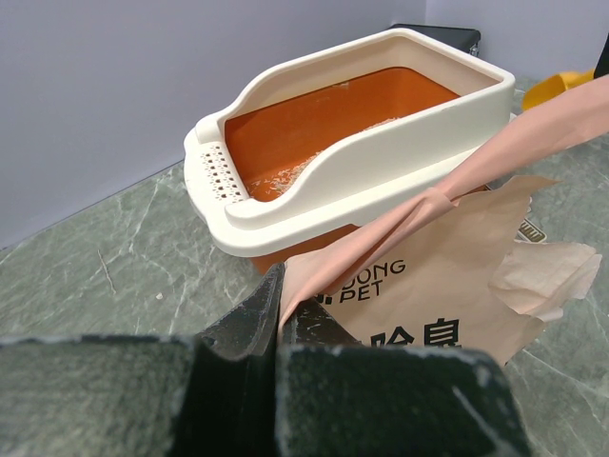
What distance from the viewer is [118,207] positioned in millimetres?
624

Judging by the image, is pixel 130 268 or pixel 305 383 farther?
pixel 130 268

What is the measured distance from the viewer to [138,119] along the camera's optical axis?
0.64 metres

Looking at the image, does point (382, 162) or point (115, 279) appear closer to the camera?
point (382, 162)

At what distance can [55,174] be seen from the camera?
1.978 ft

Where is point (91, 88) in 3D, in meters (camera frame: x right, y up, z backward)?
(-0.328, 0.222, -0.572)

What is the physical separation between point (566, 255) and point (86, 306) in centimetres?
51.8

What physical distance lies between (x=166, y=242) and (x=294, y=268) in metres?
0.46

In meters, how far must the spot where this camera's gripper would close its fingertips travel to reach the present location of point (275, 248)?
0.21

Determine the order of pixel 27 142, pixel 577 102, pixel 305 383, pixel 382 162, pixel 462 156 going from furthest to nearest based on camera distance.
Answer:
pixel 27 142 > pixel 462 156 > pixel 382 162 > pixel 577 102 > pixel 305 383

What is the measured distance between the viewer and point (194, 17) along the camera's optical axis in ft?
1.99

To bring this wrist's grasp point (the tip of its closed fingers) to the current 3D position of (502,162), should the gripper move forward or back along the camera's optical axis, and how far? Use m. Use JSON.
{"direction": "back", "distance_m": 0.040}

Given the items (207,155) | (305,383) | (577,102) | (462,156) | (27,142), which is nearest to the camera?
(305,383)

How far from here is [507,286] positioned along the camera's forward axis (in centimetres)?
20.0

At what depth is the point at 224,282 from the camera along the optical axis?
474mm

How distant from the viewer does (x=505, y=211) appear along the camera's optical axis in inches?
5.96

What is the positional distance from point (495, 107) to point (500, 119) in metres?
0.02

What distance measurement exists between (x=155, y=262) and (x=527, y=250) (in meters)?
0.45

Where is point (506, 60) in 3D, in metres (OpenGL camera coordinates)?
(0.426, 0.357, -0.772)

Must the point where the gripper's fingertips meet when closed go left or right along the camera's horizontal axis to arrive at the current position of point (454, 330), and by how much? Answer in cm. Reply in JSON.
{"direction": "right", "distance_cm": 7.9}

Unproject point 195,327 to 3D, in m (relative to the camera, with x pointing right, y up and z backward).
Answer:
(-0.125, -0.112, -0.433)

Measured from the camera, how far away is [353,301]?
15.2 centimetres

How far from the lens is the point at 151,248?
1.767 feet

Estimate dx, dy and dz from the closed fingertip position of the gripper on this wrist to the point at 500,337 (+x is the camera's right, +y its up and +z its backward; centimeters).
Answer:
(10.6, -3.7, -3.9)

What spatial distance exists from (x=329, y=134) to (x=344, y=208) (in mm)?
276

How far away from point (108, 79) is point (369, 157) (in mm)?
458
